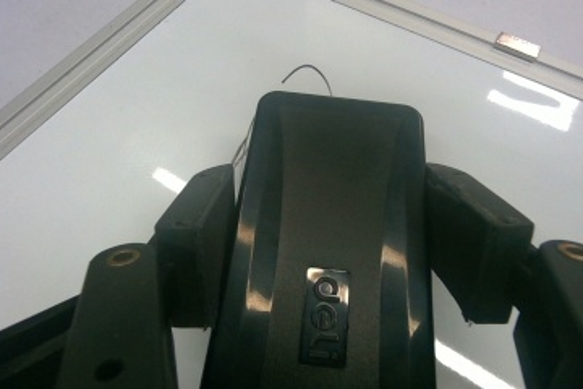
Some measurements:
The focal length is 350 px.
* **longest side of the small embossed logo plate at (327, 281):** 1.9 cm
